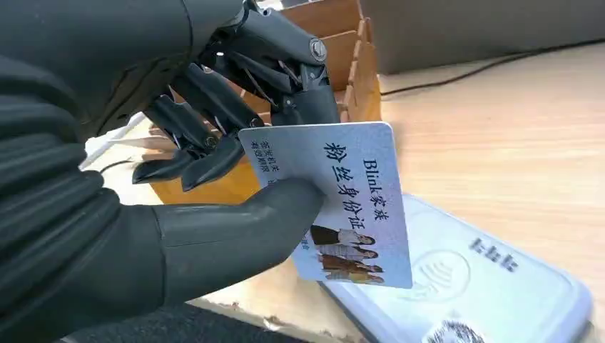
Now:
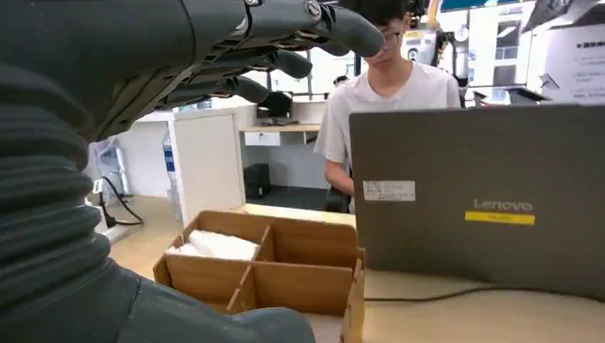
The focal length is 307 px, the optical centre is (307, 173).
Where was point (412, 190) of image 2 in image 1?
out of view
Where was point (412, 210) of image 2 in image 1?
out of view
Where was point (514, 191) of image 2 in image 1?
out of view
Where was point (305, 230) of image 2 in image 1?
[302, 15]
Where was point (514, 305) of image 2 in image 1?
[537, 65]
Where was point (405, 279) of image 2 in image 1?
[421, 73]
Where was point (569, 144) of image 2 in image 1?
out of view
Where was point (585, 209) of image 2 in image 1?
out of view
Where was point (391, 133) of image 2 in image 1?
out of view
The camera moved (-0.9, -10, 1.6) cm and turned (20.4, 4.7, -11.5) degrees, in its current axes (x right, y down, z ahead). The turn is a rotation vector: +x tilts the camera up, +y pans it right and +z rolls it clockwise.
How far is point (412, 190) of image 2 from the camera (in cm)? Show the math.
Match in image 1: out of view, so can't triangulate
Estimated depth ≈ 37.5 cm
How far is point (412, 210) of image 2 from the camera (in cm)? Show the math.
Match in image 1: out of view, so can't triangulate
Estimated depth ≈ 38.8 cm
